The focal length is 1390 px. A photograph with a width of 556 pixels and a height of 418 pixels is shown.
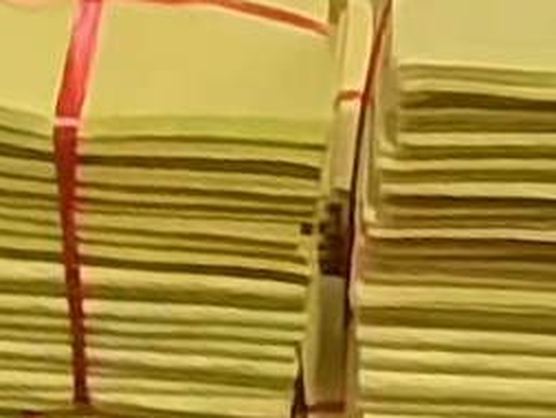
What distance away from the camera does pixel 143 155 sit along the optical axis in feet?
1.319

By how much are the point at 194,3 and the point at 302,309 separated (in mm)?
103

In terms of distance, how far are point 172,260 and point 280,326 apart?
43 mm

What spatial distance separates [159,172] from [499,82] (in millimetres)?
112

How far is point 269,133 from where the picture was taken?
0.394 metres

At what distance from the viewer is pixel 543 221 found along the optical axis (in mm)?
355

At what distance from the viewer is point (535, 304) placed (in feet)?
1.229

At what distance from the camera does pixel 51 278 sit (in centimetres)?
43.5

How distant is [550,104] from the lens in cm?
33.8

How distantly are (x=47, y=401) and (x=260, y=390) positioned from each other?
2.93 inches

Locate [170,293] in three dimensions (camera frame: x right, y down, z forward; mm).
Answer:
(-34, 27, 436)

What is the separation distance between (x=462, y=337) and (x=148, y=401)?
0.428ft

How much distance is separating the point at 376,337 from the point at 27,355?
132 millimetres

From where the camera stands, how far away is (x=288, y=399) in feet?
1.532

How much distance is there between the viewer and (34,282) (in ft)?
1.430

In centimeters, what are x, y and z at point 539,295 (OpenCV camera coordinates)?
(6.8, 2.3, 37.3)

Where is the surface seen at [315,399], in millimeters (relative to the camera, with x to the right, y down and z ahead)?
(12, 64, 468)

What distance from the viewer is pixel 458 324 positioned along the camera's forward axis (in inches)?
15.06
